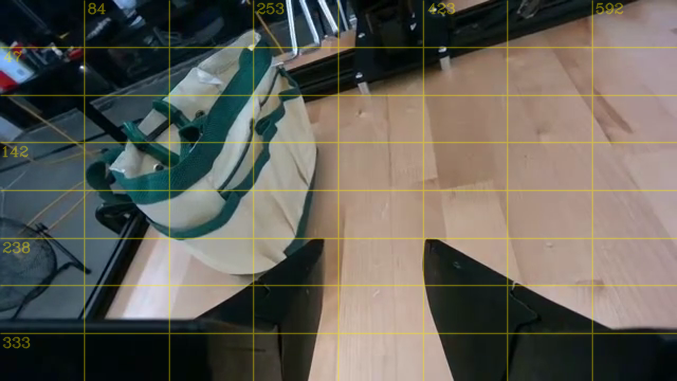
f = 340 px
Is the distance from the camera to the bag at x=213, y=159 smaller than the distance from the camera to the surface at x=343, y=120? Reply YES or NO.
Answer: YES
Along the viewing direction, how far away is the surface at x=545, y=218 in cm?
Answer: ~26.9 centimeters
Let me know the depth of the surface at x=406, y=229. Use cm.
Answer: ~31.2 centimeters
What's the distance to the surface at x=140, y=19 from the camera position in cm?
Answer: ~172.8 centimeters
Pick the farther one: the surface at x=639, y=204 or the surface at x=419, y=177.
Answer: the surface at x=419, y=177
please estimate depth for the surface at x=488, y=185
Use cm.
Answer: ~30.6 centimeters
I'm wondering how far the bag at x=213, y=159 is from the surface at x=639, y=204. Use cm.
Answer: ~31.1 centimeters
